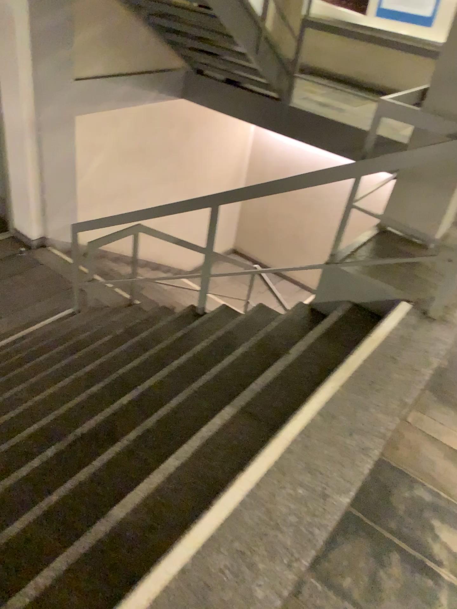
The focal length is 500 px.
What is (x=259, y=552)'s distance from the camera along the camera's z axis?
56.9 inches

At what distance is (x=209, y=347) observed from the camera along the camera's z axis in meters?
2.95

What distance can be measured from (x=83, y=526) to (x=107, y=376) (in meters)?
1.23

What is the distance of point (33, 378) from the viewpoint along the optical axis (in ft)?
10.7

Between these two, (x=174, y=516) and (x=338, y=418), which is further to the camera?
(x=338, y=418)

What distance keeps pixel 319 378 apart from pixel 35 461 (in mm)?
1292

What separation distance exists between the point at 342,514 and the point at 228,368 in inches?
43.3

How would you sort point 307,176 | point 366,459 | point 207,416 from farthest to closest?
point 307,176 > point 207,416 > point 366,459

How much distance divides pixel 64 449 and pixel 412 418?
1.49 meters

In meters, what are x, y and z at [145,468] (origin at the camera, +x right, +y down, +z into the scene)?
(-0.32, 0.67, 1.96)

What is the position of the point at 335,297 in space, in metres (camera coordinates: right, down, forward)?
(0.62, 0.00, 2.89)

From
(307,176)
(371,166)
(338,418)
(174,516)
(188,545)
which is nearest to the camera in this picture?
(188,545)

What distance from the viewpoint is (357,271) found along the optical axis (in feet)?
9.76

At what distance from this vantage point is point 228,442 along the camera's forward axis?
1.96 meters

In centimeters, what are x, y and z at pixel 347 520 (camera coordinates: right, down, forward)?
(38, 70, 158)

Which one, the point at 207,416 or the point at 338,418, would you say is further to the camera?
the point at 207,416

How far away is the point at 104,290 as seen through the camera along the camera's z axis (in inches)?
188

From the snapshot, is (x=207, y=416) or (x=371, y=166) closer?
(x=207, y=416)

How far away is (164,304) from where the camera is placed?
4.13 meters

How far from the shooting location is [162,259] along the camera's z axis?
498 cm

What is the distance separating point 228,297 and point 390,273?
4.20 feet

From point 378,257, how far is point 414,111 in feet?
2.94

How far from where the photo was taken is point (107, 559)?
1.54 meters
